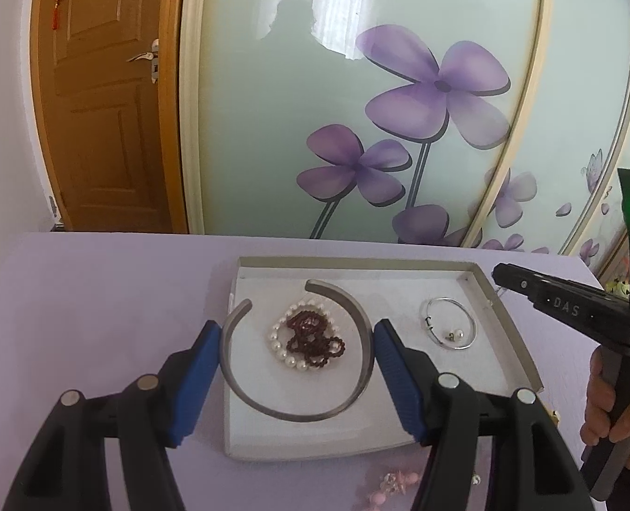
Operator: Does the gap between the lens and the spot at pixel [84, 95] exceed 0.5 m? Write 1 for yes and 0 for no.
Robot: 1
